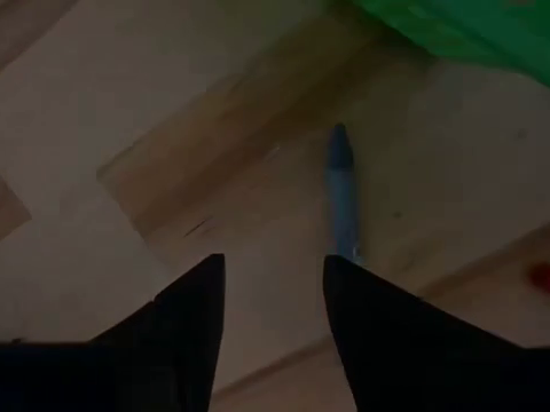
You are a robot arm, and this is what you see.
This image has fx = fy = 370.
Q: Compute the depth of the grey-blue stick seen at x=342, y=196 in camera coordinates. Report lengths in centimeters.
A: 11.9
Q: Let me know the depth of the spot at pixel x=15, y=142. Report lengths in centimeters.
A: 11.9
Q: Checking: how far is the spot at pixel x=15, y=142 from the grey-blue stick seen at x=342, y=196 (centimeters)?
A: 11.1
